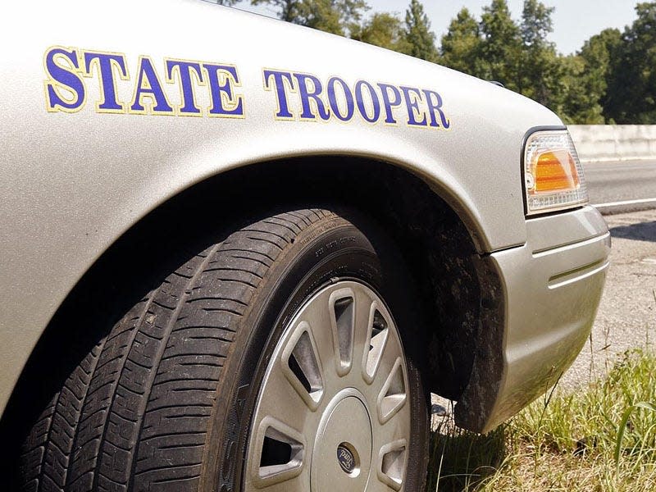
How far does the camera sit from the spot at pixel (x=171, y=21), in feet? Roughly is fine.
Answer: 6
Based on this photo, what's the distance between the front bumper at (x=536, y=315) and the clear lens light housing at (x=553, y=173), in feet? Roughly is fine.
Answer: 1
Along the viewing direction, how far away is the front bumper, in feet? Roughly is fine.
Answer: 8
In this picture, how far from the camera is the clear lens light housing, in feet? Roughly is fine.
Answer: 8
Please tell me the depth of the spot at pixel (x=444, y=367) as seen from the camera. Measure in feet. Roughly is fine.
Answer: 8
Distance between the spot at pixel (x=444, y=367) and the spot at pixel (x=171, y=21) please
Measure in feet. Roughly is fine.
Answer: 4
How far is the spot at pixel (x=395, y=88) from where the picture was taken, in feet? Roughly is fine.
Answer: 7
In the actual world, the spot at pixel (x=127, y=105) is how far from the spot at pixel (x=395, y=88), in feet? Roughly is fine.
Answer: 2
